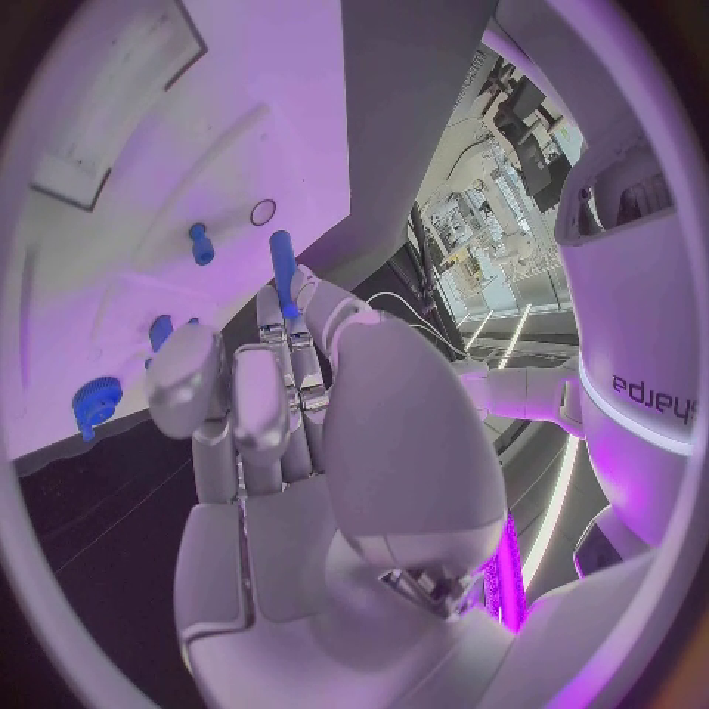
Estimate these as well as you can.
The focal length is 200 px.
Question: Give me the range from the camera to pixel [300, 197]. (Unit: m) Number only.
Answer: 0.154

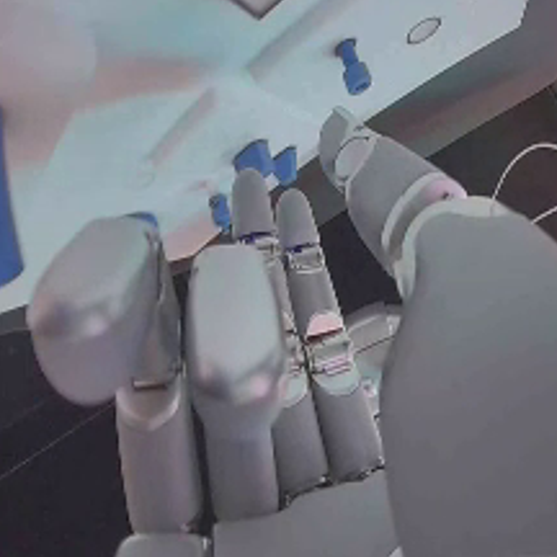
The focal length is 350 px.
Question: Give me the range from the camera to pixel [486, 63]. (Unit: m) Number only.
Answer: 0.271

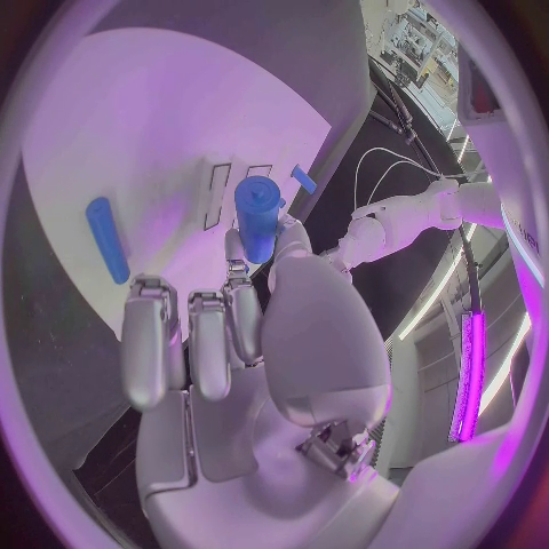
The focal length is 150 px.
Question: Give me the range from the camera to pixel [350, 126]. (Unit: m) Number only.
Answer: 0.349

